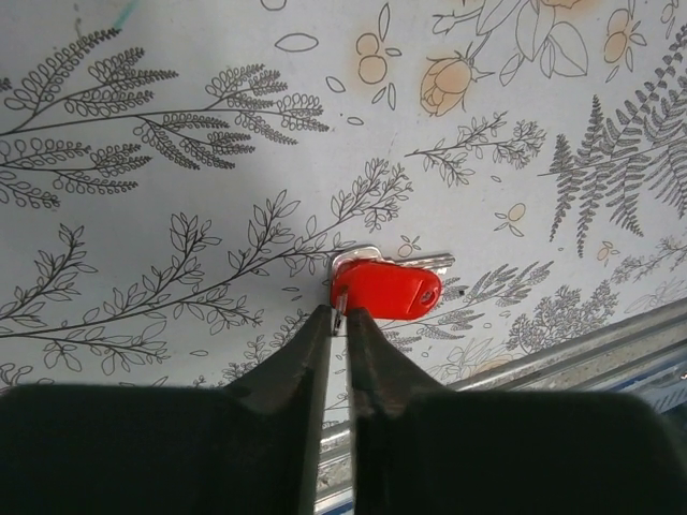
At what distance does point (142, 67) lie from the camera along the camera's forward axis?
0.316 feet

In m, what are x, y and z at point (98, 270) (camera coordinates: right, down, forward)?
(-0.068, 0.002, 0.114)

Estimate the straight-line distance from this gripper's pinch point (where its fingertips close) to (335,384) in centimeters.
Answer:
4.2

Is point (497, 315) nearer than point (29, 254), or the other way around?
point (29, 254)

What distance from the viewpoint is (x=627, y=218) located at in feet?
0.66

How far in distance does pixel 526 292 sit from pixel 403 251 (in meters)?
0.08

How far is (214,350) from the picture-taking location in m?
0.14

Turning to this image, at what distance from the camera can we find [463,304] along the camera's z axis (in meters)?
0.18

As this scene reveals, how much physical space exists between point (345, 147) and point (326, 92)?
0.02 meters

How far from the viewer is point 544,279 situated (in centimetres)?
19.8

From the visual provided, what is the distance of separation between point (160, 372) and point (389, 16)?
129 mm

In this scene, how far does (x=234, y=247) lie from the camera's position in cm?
12.7

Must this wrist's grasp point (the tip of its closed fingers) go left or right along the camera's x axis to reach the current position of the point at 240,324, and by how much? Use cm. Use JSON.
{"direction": "left", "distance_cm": 3.2}

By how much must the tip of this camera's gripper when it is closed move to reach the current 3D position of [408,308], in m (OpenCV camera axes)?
(0.028, -0.001, 0.012)

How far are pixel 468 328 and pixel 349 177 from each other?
10.1 cm

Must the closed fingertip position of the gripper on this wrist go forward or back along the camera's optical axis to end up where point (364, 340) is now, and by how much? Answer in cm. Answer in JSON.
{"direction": "back", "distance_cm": 4.4}

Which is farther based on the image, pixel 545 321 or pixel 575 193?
pixel 545 321

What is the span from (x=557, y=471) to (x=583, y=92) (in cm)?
16.3

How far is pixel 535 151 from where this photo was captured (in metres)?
0.16

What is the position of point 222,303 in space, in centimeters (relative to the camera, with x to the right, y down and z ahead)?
(-4.0, 1.3, 13.4)

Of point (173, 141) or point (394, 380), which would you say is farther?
point (173, 141)

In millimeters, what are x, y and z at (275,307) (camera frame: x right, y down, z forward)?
(-24, 15, 144)

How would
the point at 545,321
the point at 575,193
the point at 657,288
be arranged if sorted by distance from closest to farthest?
1. the point at 575,193
2. the point at 545,321
3. the point at 657,288

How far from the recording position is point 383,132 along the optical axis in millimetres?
128

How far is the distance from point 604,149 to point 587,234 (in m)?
0.04

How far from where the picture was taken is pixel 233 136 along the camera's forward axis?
0.367ft

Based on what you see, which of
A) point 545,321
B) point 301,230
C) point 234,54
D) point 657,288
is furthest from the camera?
point 657,288
